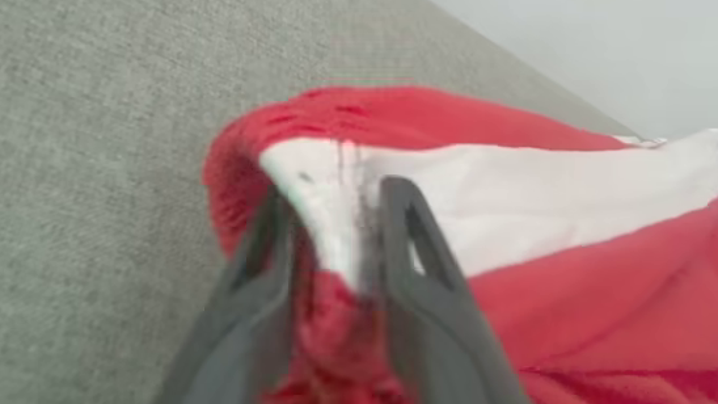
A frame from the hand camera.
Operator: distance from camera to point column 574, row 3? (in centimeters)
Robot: 46.0
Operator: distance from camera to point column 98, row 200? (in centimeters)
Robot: 11.7
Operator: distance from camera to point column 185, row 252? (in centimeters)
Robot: 12.4
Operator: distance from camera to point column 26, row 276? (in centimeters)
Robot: 10.1
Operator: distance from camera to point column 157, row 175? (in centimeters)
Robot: 12.9
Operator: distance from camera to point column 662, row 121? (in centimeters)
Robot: 54.5
